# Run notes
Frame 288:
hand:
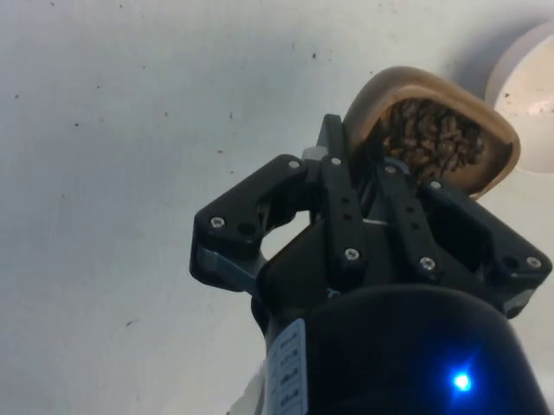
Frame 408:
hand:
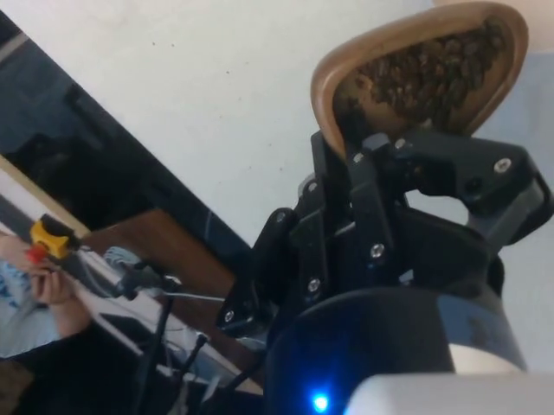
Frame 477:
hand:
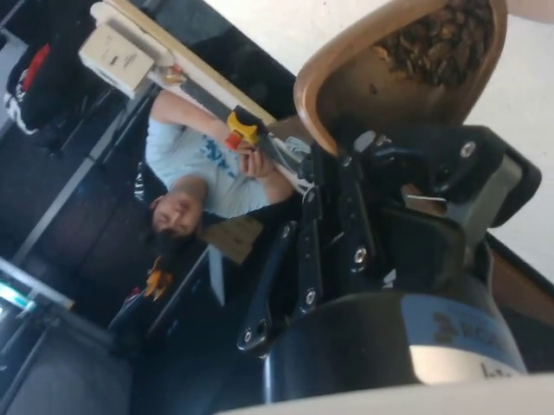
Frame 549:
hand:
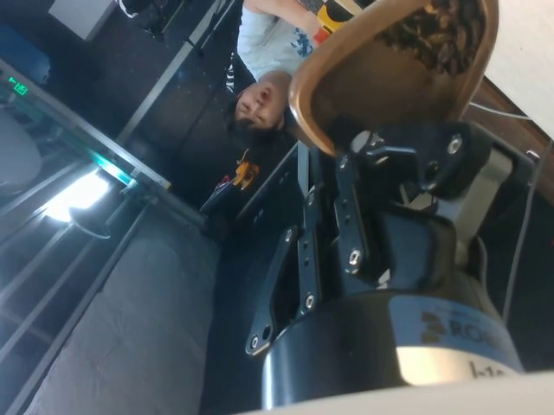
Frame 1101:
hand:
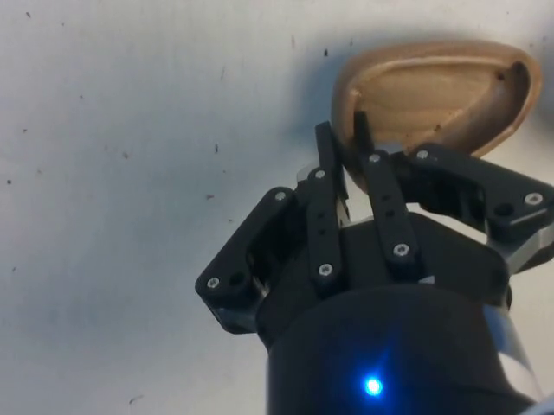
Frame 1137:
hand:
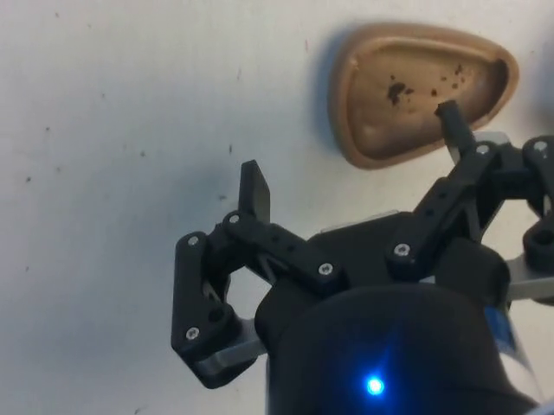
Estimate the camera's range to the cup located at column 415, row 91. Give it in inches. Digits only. 10.9
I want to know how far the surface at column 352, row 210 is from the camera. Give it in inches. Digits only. 12.9
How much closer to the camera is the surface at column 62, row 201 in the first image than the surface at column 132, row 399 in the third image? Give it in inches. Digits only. 139.6
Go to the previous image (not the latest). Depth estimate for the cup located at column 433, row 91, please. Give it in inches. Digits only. 9.3
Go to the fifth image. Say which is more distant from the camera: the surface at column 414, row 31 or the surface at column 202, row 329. surface at column 202, row 329
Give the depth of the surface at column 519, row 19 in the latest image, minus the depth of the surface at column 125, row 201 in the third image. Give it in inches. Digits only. -172.3
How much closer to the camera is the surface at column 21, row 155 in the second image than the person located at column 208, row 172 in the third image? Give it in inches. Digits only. 18.1
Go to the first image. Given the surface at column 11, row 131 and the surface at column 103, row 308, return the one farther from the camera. surface at column 103, row 308
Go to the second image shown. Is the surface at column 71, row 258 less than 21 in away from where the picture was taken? No
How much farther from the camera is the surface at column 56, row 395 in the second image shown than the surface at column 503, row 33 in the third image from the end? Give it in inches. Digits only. 96.0
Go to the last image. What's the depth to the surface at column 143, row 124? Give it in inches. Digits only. 11.3
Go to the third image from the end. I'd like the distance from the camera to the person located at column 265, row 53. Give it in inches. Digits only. 75.3
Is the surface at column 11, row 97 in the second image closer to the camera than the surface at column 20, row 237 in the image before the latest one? No
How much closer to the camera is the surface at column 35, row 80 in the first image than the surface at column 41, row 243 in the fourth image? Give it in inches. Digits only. 110.9
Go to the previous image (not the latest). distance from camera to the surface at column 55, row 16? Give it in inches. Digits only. 9.4
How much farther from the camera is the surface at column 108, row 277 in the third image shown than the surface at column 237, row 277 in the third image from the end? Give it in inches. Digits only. 30.4
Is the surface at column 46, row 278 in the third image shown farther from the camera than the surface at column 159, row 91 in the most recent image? Yes
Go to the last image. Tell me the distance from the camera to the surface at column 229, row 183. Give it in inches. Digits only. 12.3
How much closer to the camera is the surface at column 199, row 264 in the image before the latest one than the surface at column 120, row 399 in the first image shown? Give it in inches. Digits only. 10.4
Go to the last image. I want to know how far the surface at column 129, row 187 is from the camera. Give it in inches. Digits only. 12.1
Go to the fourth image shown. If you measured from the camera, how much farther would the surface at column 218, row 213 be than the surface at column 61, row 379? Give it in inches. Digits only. 104.6
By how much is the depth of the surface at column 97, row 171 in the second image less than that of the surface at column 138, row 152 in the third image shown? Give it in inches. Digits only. 123.3
